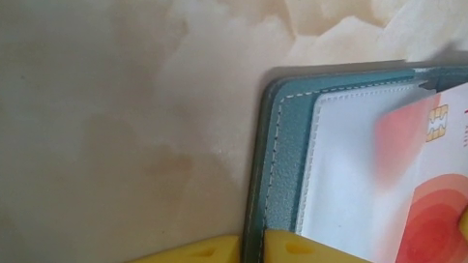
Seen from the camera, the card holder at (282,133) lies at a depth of three inches.
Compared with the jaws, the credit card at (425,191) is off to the right.
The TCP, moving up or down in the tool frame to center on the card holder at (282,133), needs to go one inch up.
